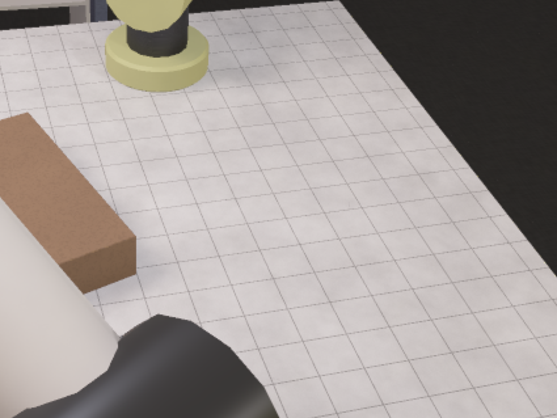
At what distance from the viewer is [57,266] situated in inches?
18.70

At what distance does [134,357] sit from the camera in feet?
1.423

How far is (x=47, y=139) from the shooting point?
3.385 feet

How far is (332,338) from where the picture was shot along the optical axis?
919mm

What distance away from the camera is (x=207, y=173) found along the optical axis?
1.094 meters

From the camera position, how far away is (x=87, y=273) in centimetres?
91.5

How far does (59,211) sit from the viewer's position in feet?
3.094

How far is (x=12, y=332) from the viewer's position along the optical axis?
0.428m
